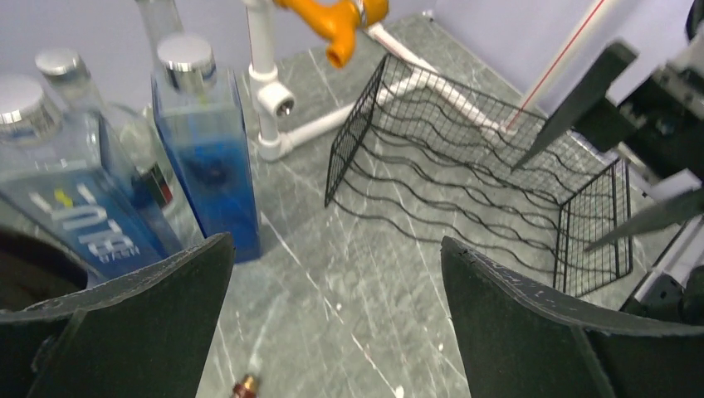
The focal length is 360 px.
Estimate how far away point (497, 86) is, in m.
0.77
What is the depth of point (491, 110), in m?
0.71
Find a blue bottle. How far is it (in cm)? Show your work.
Location: (198, 119)
Opposite edges: (168, 156), (246, 140)
Size in the image = √((246 - 168)² + (156 - 140)²) = 80 px
Physical size ≈ 5.8 cm
Distance = focal length · physical size / size in the image = 360 · 5.8 / 80 = 26.1 cm
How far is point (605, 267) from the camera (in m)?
0.57
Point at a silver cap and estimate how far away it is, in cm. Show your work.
Location: (184, 51)
Opposite edges: (179, 33), (198, 92)
Size in the image = √((198 - 179)² + (92 - 33)²) = 62 px
Physical size ≈ 4.1 cm
Distance = focal length · physical size / size in the image = 360 · 4.1 / 62 = 23.8 cm
